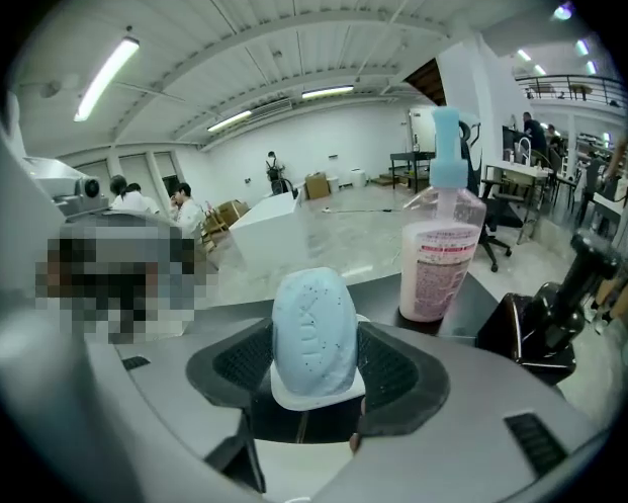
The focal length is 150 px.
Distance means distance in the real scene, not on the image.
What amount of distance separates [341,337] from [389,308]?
0.127m

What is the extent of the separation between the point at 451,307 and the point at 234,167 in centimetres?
586.9

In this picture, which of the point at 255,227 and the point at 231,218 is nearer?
the point at 255,227

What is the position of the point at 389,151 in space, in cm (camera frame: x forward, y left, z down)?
(406.3, -242.9, -319.6)

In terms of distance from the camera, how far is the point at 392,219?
2046mm

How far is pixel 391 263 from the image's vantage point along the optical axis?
131.6cm

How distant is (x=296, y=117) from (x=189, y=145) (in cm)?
339.1

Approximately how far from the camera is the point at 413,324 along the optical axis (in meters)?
0.148

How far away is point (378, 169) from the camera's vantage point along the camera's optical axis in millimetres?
4389

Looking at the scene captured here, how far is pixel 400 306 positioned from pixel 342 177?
513.0cm

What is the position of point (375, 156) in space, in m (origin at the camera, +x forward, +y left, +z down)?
(4.182, -1.957, -3.010)

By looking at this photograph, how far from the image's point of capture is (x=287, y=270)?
163.3cm

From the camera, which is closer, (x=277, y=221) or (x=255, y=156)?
(x=277, y=221)

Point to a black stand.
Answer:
[556, 298]

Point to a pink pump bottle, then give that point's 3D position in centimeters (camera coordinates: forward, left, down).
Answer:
(442, 259), at (10.0, -10.1, 0.7)

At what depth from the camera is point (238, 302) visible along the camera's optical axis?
1.396 metres

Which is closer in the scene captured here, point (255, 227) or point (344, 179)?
point (255, 227)

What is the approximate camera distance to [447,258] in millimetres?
98

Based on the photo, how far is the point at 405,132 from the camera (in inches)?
145.01
